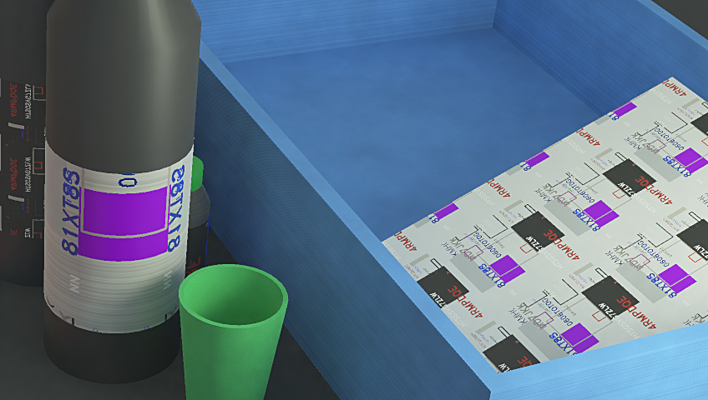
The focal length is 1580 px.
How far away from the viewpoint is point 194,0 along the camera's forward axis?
1.323 metres

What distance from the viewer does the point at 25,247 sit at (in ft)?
3.446

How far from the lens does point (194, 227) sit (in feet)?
3.451

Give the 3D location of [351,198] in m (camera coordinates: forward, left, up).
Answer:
(1.204, 0.002, 0.001)

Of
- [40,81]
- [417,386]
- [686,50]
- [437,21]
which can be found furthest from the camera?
[437,21]

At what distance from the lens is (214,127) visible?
111.5 centimetres

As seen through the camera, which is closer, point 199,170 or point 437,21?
point 199,170

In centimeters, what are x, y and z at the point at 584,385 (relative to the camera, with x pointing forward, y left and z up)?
(86.7, -12.7, -10.2)

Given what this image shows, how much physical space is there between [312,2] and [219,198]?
31.1 centimetres

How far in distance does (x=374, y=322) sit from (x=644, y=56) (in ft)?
1.518

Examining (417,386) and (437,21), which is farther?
(437,21)

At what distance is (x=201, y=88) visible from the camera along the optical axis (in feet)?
3.693

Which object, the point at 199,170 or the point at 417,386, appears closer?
the point at 417,386

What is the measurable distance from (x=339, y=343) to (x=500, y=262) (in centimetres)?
13.0

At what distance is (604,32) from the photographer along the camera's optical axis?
1.339 meters

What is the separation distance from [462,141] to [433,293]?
0.287 metres

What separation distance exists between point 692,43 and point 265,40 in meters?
0.371

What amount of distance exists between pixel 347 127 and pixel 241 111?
0.240m

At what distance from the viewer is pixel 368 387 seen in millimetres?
963

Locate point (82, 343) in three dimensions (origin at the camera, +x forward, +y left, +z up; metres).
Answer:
(0.976, 0.168, -0.089)

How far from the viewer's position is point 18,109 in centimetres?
99.6

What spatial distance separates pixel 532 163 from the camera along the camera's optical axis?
1109 mm

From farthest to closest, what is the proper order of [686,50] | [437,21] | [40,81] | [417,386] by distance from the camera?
[437,21] > [686,50] > [40,81] > [417,386]
